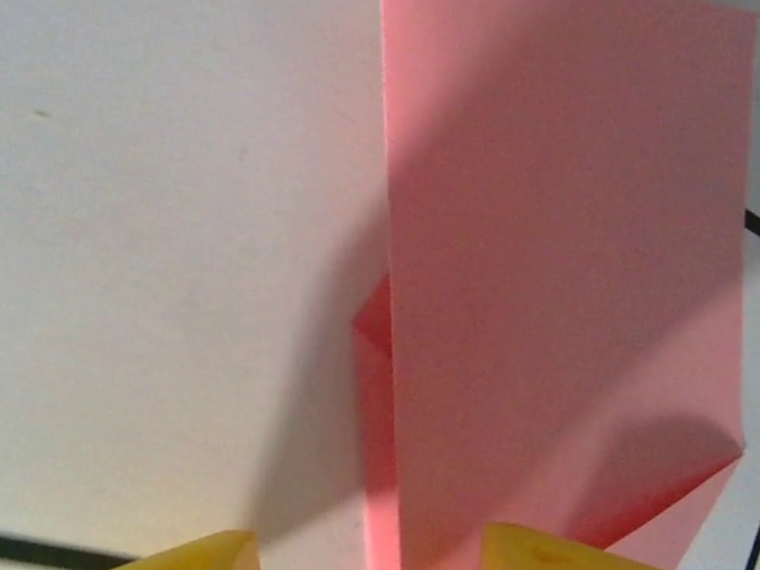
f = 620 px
Distance the end effector must still advance to come level with the paper at (550,366)? Report lengths in centimetres. Digits only. -> 4
Is the paper at (550,366) to your left, gripper-wise? Return a boolean. -> False
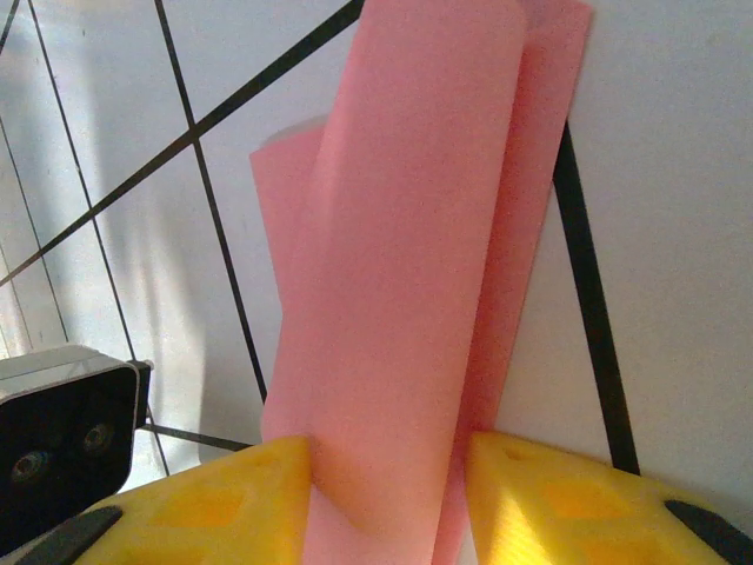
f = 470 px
Distance the end effector must still advance to come level with the creased pink paper sheet at (378,200)? Report lengths in centimetres. Digits only. -> 1
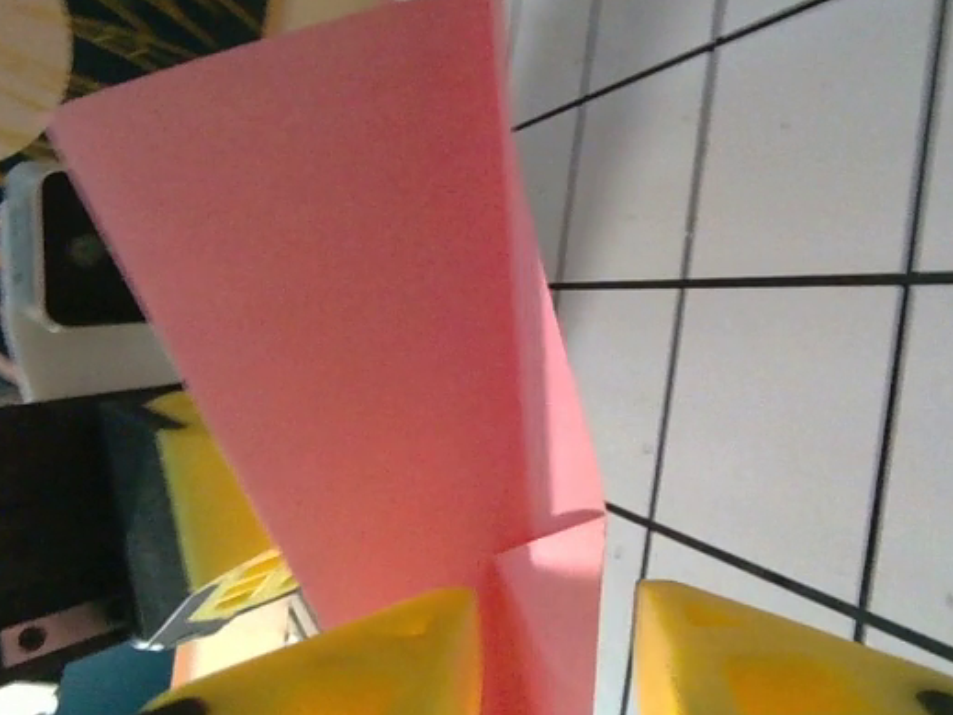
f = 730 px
Distance the end effector must still advance to come level with the paper at (303,195)? Report lengths in centimetres. Digits only. -> 4
